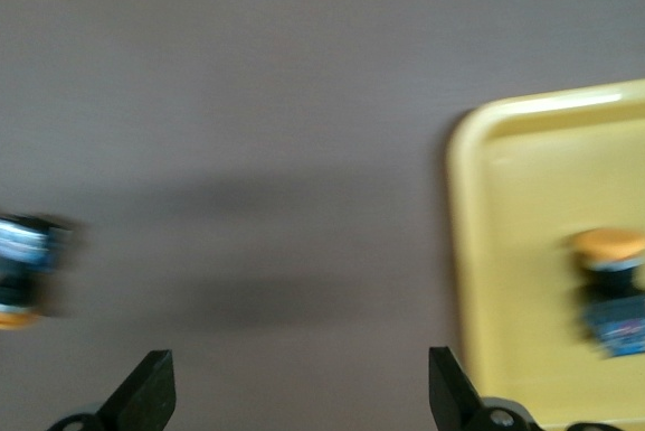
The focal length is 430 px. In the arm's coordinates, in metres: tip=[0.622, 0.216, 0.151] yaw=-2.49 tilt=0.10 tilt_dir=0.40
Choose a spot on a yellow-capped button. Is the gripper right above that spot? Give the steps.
Yellow-capped button: at (604, 243)
Where the gripper would land: (334, 260)
Offset right in the image ~ 0.176 m
Offset up in the image ~ 0.018 m
Image right, in the arm's axes = (cos(yaw), sin(yaw)) = (cos(-2.49), sin(-2.49)) = (-0.795, -0.606)
Image up, in the arm's axes = (-sin(yaw), cos(yaw)) = (0.606, -0.795)
Move = offset right * image right + offset up * image up = 0.176 * (-0.795, -0.606) + 0.018 * (0.606, -0.795) = (-0.129, -0.121) m
Target = tip + move = (0.622, 0.216) + (-0.129, -0.121) = (0.493, 0.095) m
Length of the move = sqrt((-0.129)**2 + (-0.121)**2) = 0.177 m
Lined up (within 0.02 m)? 0.177 >= 0.02, so no
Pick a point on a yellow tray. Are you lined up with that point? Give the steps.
Yellow tray: at (549, 167)
Where the gripper would land: (334, 260)
Offset right in the image ~ 0.150 m
Offset up in the image ~ 0.067 m
Image right, in the arm's axes = (cos(yaw), sin(yaw)) = (cos(-2.49), sin(-2.49)) = (-0.795, -0.606)
Image up, in the arm's axes = (-sin(yaw), cos(yaw)) = (0.606, -0.795)
Move = offset right * image right + offset up * image up = 0.150 * (-0.795, -0.606) + 0.067 * (0.606, -0.795) = (-0.079, -0.144) m
Target = tip + move = (0.622, 0.216) + (-0.079, -0.144) = (0.543, 0.072) m
Length of the move = sqrt((-0.079)**2 + (-0.144)**2) = 0.164 m
Lined up (within 0.02 m)? 0.164 >= 0.02, so no
